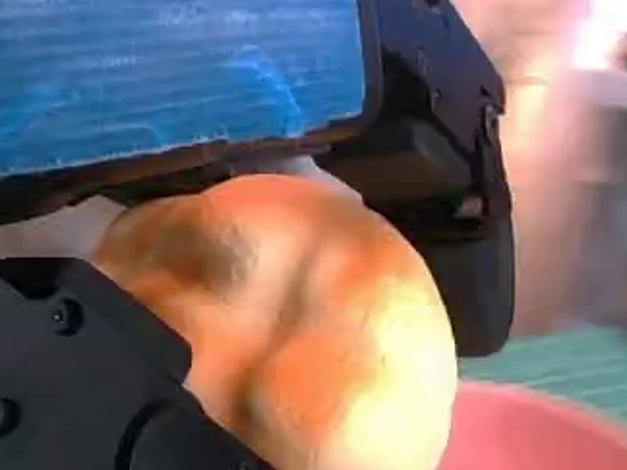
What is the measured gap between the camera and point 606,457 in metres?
0.294

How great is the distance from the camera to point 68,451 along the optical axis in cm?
8.2

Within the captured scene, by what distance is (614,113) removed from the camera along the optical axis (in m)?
1.095

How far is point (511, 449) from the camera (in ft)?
1.040

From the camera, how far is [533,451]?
0.313 meters

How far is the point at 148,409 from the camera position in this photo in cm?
8.9
